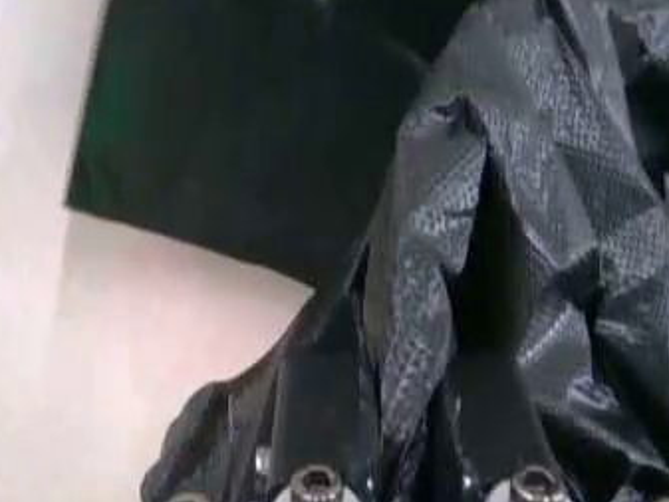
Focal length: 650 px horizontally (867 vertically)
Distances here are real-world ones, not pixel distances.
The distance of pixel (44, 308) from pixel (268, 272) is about 13.3 cm.
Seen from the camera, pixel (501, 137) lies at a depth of 13.2 cm.
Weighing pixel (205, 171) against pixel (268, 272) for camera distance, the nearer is pixel (205, 171).
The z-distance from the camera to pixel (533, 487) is 8.8 cm.
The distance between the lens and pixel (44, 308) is 37.7 cm.
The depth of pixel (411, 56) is 32.7 cm.
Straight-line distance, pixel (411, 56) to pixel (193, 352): 19.3 cm.
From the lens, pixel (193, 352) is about 40.8 cm away.
